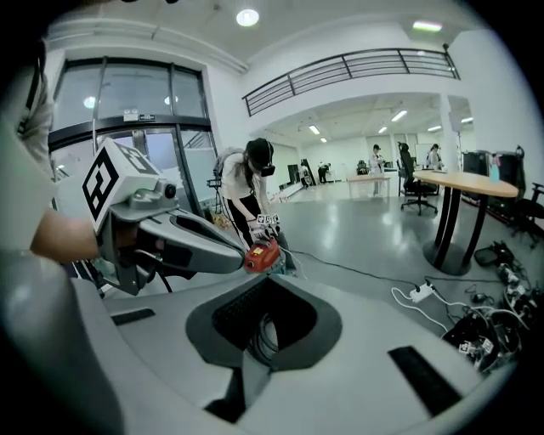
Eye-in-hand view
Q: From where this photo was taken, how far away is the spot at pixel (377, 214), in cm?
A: 184.0 centimetres
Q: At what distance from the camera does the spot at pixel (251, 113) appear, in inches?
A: 139.3 inches
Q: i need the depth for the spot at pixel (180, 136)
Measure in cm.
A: 228.2 centimetres
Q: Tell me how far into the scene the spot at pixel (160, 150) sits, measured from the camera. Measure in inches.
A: 79.0 inches
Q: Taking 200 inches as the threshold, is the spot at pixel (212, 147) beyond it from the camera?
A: no
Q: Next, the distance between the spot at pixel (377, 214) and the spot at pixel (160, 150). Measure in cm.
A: 430.2 centimetres
